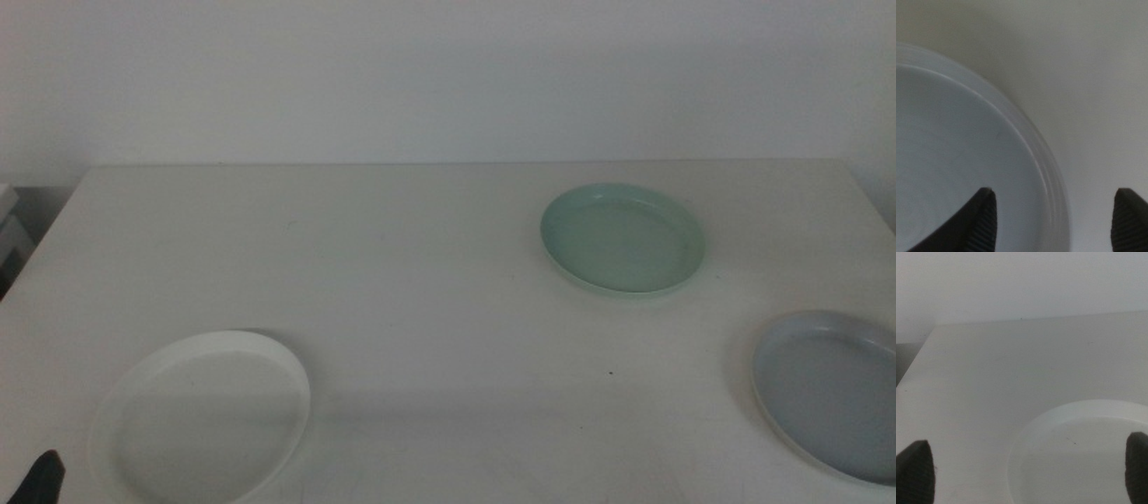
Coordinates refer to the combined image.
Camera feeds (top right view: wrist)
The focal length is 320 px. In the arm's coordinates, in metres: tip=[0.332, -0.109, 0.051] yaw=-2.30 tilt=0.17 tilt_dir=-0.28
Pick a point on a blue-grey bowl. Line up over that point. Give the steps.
Blue-grey bowl: pixel (898, 161)
Where the gripper would land: (1059, 161)
Offset right in the image ≈ -0.085 m
Offset up in the image ≈ 0.002 m
Image right, in the arm's axes = (cos(yaw), sin(yaw)) = (cos(-2.30), sin(-2.30)) = (-0.666, -0.746)
Image up, in the arm's axes = (-sin(yaw), cos(yaw)) = (0.746, -0.666)
Move = offset right × image right + offset up × image up = -0.085 × (-0.666, -0.746) + 0.002 × (0.746, -0.666) = (0.058, 0.062) m
New position = tip + move = (0.332, -0.109) + (0.058, 0.062) = (0.390, -0.047) m
Distance to move = √(0.058² + 0.062²) = 0.085 m
Already lined up (within 0.02 m)? 0.085 ≥ 0.02, so no
